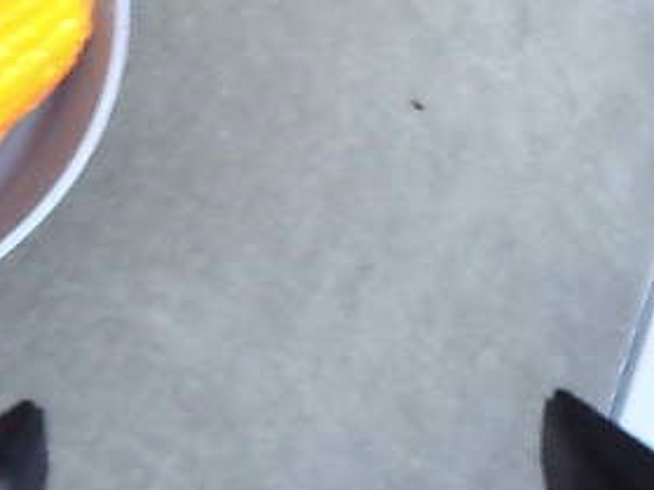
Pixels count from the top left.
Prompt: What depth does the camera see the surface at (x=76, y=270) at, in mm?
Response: Roughly 303 mm

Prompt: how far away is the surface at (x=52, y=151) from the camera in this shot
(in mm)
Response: Roughly 278 mm

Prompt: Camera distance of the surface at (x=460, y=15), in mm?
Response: Roughly 412 mm

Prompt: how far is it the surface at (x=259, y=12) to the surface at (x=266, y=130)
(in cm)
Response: Roughly 4.2 cm

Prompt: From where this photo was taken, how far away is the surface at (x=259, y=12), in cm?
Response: Roughly 35.8 cm

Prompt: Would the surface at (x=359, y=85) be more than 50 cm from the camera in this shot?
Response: No

